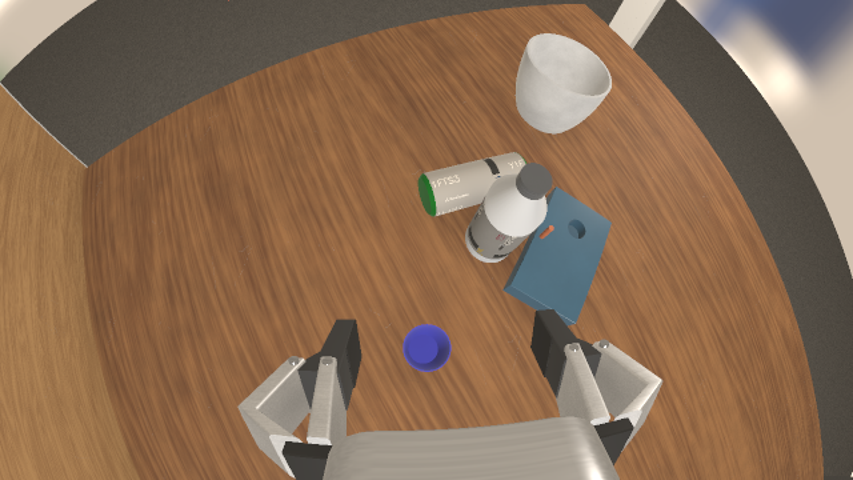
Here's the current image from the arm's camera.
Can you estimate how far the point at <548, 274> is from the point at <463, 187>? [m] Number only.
0.142
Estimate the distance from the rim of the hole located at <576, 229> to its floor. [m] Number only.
0.019
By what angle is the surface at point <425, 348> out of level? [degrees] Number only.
0
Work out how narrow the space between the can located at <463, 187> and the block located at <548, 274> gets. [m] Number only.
0.033
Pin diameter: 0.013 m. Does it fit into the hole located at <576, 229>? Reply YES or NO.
YES
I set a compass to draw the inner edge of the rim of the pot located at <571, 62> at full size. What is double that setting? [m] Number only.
0.127
